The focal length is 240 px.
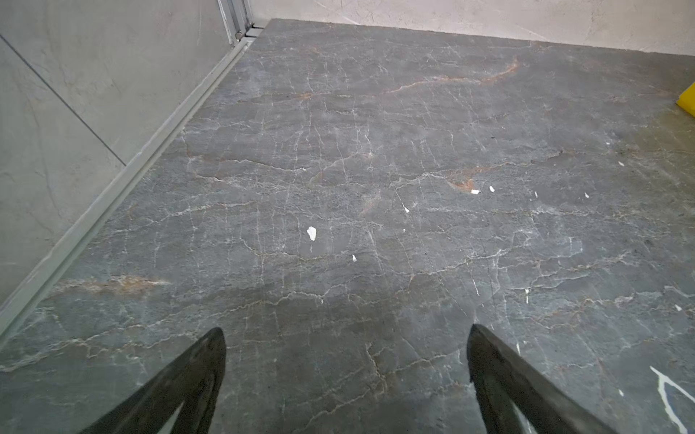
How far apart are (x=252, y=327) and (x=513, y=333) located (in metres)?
0.146

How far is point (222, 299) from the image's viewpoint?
0.475 ft

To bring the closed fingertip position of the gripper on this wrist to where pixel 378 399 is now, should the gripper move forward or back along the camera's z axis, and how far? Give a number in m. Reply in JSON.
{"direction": "forward", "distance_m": 0.026}

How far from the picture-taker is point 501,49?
1.050 ft

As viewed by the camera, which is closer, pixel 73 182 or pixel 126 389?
pixel 126 389

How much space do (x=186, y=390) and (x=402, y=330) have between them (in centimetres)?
10.2

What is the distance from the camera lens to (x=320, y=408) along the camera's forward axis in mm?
118

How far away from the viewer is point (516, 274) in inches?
6.09

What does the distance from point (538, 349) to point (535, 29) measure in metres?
0.429

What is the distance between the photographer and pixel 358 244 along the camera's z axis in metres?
0.166

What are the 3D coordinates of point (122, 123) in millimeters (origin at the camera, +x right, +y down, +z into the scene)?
(-238, -82, 256)

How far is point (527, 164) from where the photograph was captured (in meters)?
0.207

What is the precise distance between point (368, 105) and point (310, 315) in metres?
0.196

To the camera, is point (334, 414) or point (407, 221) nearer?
point (334, 414)

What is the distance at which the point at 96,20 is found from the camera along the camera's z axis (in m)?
0.224

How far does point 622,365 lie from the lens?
0.128 m

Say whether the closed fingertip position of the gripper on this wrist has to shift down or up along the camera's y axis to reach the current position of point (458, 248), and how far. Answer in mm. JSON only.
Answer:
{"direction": "up", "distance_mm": 25}

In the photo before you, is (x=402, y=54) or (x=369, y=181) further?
(x=402, y=54)

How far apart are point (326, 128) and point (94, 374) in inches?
8.40

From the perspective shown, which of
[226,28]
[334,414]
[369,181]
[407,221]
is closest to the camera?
[334,414]

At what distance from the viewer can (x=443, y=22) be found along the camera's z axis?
1.232 ft

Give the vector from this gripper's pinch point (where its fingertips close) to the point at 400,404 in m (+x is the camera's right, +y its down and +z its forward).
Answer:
(0.027, 0.040, 0.025)

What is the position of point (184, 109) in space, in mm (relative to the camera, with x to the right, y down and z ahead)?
(-215, -120, 320)

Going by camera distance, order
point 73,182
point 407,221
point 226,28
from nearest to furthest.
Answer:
1. point 407,221
2. point 73,182
3. point 226,28

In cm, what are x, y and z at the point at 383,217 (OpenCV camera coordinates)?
(2.6, 0.8, 17.7)

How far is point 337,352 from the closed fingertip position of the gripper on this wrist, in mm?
43

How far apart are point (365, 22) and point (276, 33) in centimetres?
14.6
